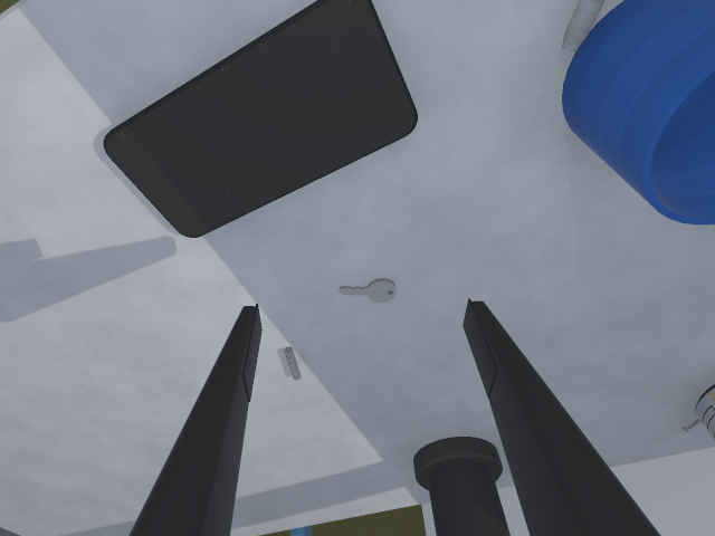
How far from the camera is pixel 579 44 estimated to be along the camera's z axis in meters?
0.213

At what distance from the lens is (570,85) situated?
0.227 m

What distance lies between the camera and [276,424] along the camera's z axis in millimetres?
426

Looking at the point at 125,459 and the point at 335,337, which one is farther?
the point at 125,459

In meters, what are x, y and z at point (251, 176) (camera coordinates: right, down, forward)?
(-0.061, -0.052, 0.247)

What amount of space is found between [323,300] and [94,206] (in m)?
0.162

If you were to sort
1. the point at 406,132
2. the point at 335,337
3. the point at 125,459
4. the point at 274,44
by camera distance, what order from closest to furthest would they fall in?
the point at 274,44, the point at 406,132, the point at 335,337, the point at 125,459

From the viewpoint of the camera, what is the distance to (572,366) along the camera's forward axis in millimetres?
386

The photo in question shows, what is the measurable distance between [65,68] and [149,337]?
202 mm

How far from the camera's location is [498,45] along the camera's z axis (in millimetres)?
219

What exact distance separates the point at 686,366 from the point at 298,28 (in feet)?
1.346

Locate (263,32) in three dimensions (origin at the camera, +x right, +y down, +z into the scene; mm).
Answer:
(-46, -113, 209)

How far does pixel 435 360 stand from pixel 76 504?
1.601 ft

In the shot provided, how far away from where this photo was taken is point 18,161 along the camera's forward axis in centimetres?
24.1

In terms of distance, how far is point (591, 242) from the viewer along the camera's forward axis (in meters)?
0.301

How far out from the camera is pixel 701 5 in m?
0.178

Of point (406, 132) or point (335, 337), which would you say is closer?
point (406, 132)
